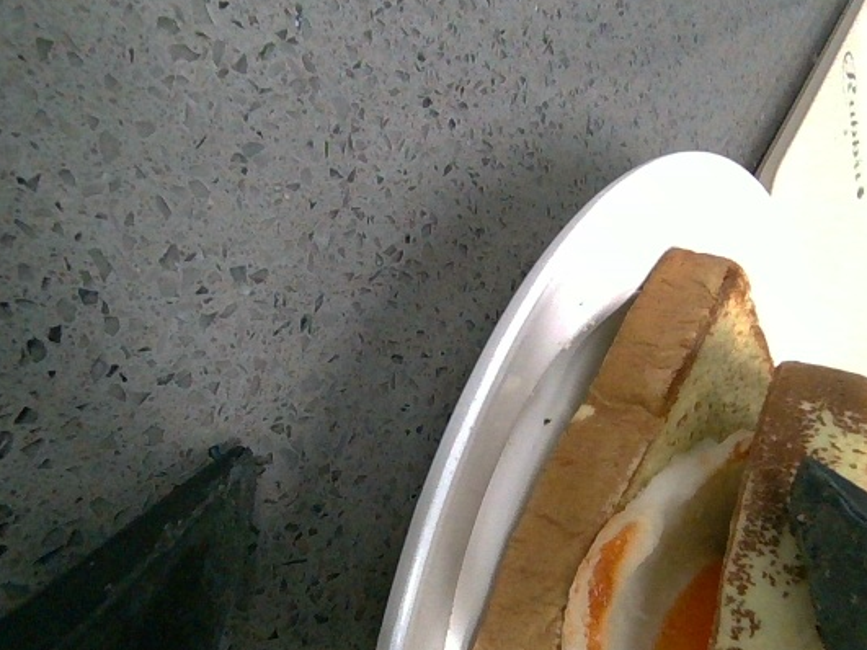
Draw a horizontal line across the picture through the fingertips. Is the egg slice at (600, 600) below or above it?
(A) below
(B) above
A

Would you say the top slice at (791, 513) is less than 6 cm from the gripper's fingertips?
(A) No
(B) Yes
B

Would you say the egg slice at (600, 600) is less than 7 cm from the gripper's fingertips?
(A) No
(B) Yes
B

